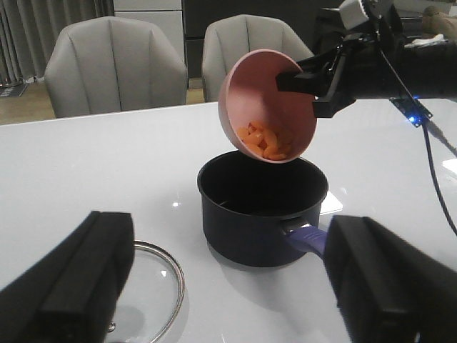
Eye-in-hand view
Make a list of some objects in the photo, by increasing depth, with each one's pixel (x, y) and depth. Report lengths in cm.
1. glass pot lid: [151, 298]; 40.2 cm
2. black cooking pot: [255, 213]; 53.0 cm
3. gray chair: [106, 64]; 128.8 cm
4. gray chair: [227, 40]; 136.5 cm

